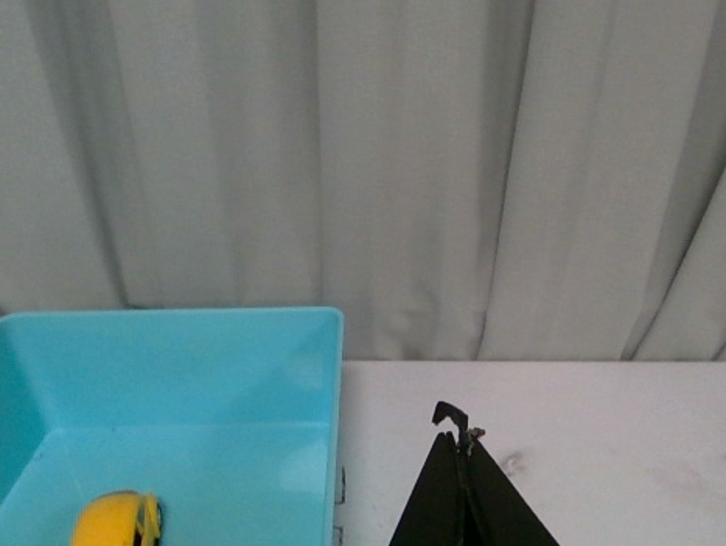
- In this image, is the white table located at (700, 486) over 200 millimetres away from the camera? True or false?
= True.
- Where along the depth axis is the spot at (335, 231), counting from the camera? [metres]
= 0.466
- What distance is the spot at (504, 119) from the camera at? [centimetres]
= 43.5
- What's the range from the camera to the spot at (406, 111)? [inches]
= 16.4
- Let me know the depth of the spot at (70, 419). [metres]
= 0.475
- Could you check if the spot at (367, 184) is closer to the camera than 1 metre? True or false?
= True.
